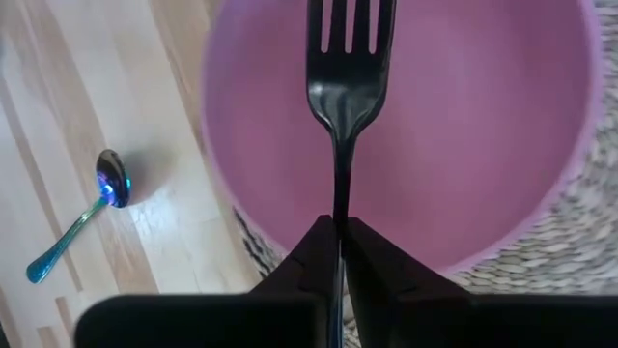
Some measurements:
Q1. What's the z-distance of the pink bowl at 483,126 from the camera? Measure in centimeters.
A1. 14.8 centimeters

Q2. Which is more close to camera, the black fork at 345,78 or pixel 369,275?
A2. pixel 369,275

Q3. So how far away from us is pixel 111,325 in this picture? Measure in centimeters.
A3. 3.5 centimeters

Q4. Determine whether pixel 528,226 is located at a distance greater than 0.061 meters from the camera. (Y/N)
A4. Y

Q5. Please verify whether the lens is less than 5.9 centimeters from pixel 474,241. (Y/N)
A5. N

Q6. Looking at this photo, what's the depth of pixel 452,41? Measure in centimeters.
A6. 15.4 centimeters

